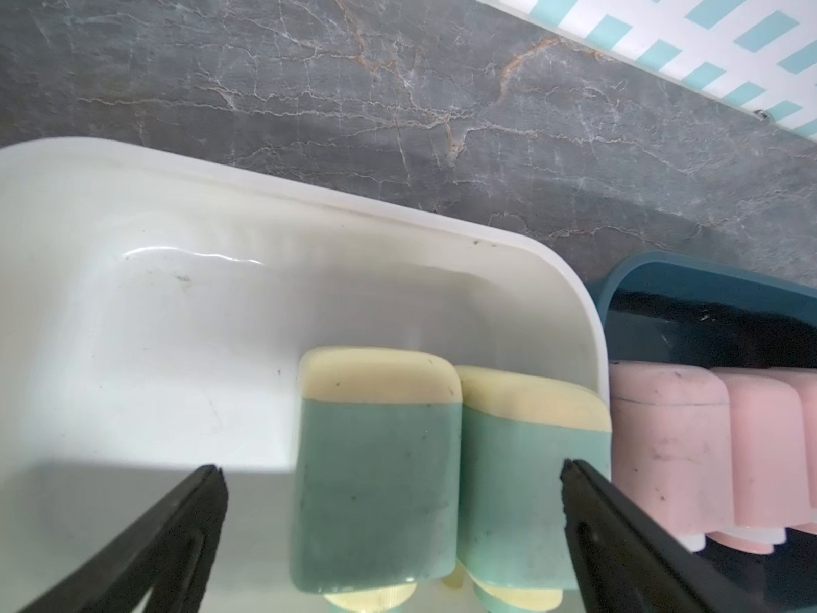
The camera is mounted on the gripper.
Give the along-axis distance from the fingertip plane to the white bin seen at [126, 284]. Close to 3.3 inches.
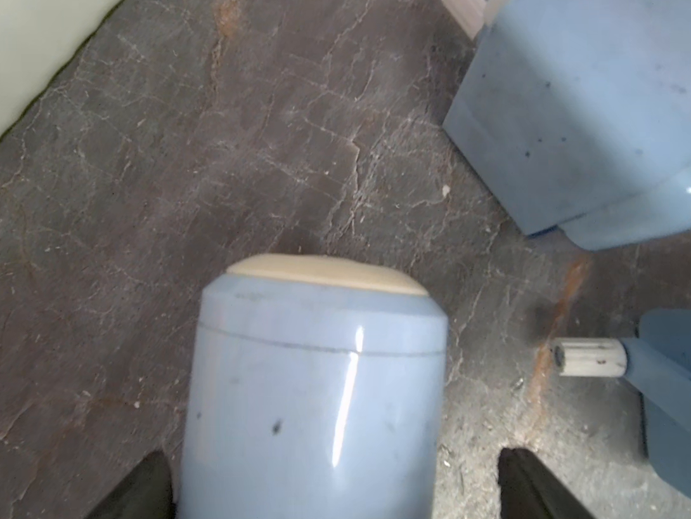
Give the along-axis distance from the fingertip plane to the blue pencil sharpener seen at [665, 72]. Close to 1.2 inches.
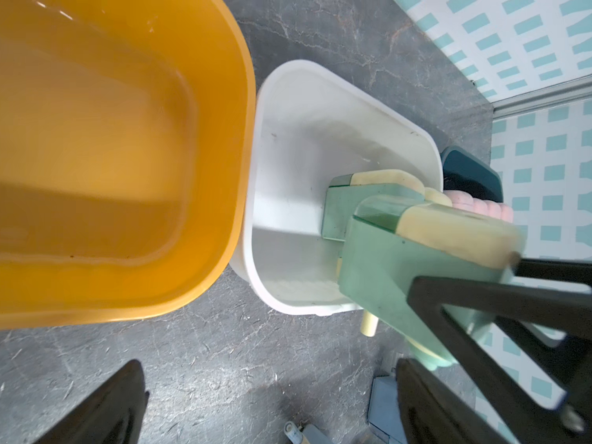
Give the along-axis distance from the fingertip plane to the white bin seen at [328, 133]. Close to 8.4 inches.
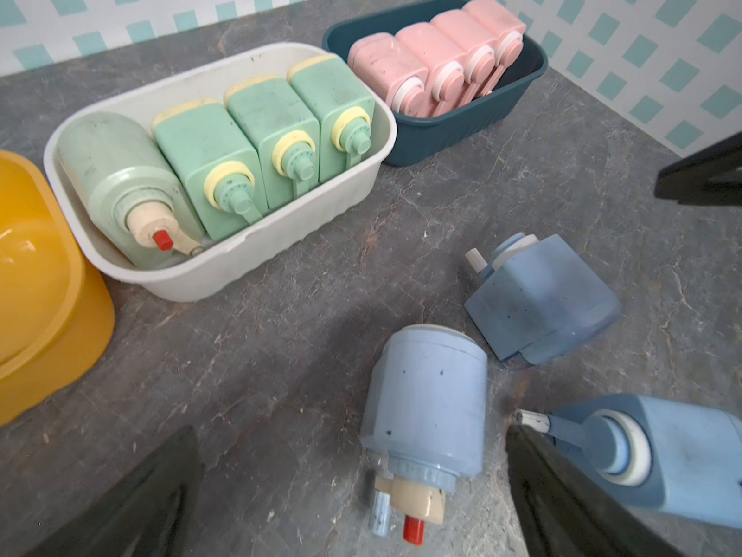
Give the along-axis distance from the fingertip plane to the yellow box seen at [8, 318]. Close to 4.7 inches.
